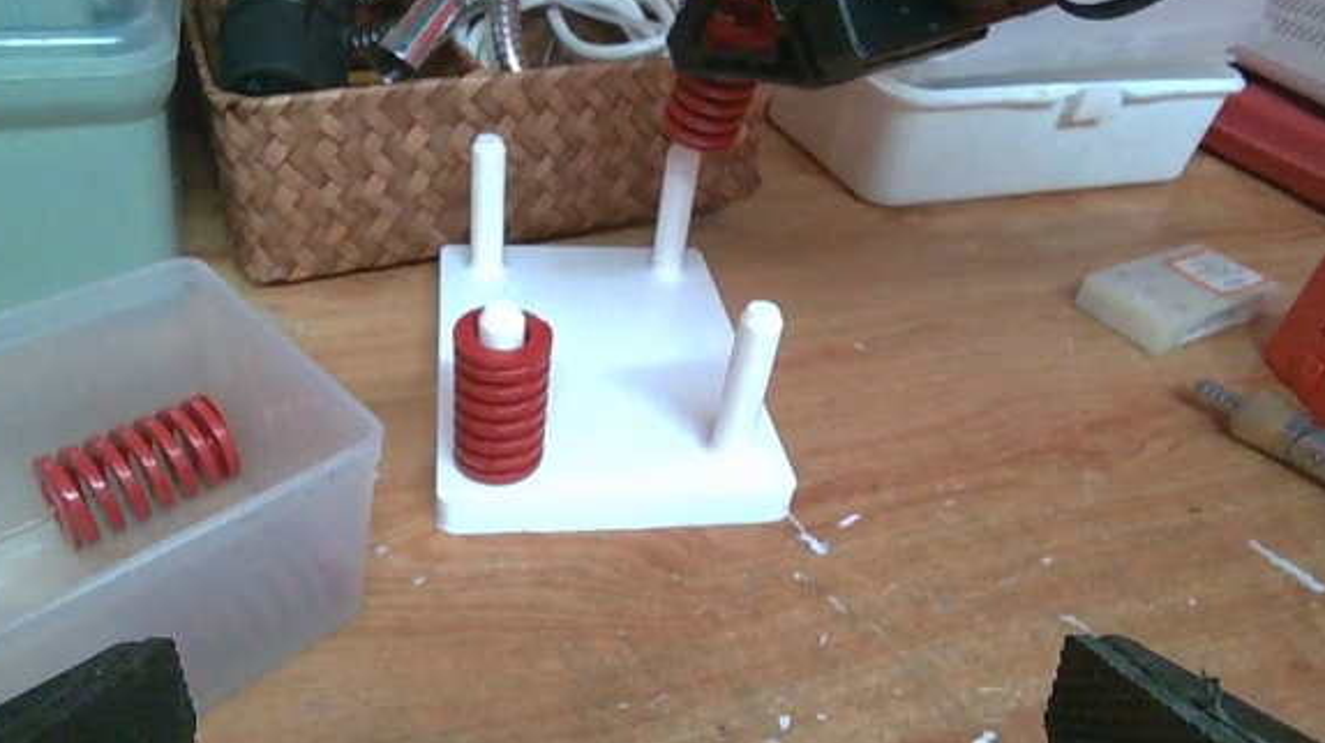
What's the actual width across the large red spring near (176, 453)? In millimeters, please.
27 mm.

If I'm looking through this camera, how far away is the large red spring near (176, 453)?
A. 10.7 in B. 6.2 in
A.

